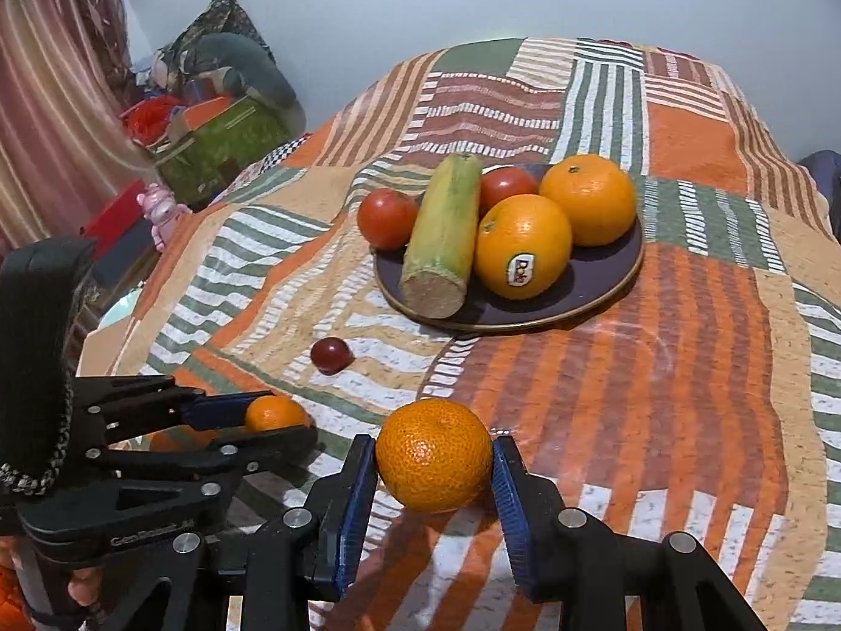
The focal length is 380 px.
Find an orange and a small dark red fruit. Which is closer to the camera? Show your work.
Orange: at (432, 448), depth ≈ 10.4 cm
Small dark red fruit: at (331, 355), depth ≈ 21.0 cm
Compare the depths: 10.4 < 21.0
Closer to the camera: orange
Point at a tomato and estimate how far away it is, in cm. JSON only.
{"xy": [385, 217], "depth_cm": 24.7}
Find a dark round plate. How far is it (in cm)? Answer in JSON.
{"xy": [598, 275], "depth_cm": 20.3}
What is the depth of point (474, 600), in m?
0.115
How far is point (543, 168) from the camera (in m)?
0.286
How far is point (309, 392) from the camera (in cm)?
21.4
